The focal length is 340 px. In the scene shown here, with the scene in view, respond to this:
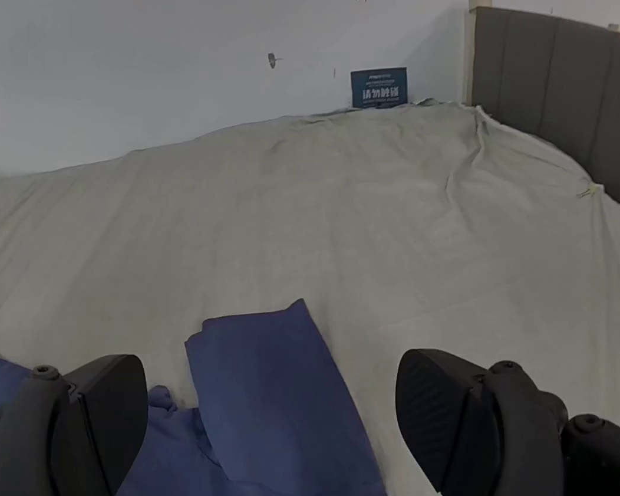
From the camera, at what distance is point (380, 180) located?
0.58 meters

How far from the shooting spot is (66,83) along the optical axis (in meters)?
0.73

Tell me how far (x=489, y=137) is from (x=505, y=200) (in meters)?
0.24

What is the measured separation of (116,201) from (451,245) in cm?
63.8

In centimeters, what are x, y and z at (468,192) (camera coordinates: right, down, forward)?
(27.1, -8.6, 52.5)

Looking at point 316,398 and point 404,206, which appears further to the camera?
point 404,206

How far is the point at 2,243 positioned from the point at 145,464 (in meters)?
0.63

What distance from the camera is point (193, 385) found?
0.32 m

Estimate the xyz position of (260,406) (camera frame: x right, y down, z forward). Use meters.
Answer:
(-0.041, 0.144, 0.282)

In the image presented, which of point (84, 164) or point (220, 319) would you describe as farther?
point (84, 164)

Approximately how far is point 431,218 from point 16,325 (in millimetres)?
651

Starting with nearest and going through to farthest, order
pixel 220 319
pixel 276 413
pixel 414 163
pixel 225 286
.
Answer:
pixel 276 413
pixel 220 319
pixel 225 286
pixel 414 163

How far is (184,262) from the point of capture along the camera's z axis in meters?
0.46

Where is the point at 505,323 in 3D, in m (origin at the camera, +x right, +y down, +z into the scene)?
(0.223, 0.091, 0.340)

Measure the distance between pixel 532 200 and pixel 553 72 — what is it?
30.9 centimetres

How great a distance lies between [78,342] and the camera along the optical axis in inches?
13.94

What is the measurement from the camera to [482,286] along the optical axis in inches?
15.11

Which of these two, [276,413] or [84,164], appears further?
[84,164]

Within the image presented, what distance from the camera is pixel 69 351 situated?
0.34 m

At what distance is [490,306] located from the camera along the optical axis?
360 mm

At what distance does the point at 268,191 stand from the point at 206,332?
1.022ft

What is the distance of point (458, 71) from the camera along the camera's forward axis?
911 mm

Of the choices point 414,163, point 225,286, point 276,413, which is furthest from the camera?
point 414,163
